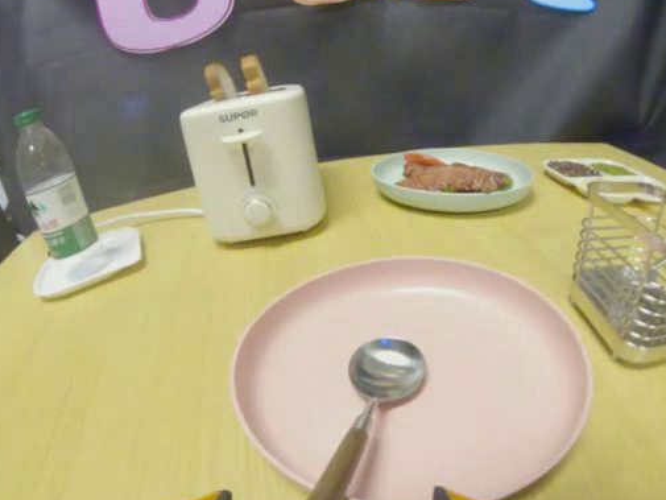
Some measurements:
[request] Estimate how far from the lens pixel <168, 263> is.
[reply] approx. 45.0 cm
[request] Okay, how far behind pixel <516, 445> does pixel <111, 115> sit?
[reply] approx. 53.7 cm
[request] Range to pixel <641, 331>?
[reply] approx. 22.1 cm
